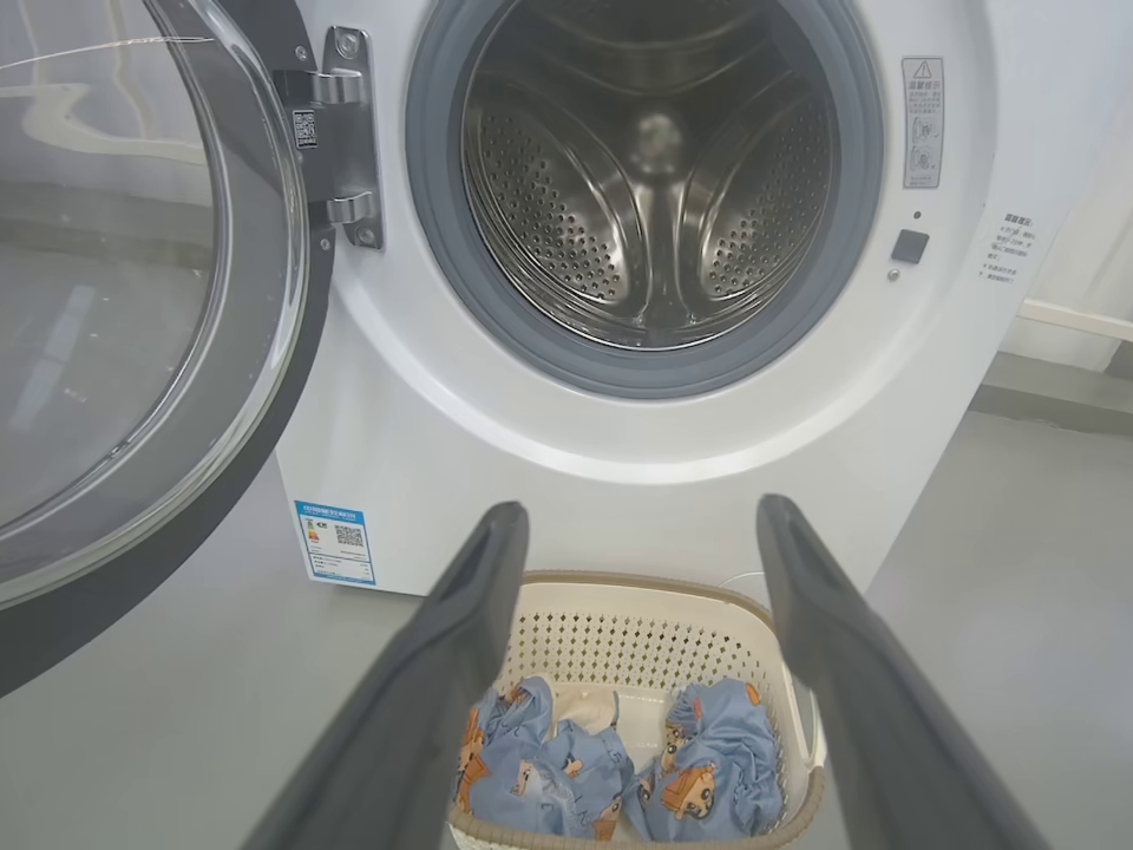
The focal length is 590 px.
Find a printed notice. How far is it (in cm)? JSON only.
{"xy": [923, 66], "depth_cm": 35.1}
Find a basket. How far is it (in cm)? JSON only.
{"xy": [635, 635], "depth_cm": 55.4}
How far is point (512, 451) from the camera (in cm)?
50.0
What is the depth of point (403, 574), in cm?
59.1
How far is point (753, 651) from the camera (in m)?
0.521
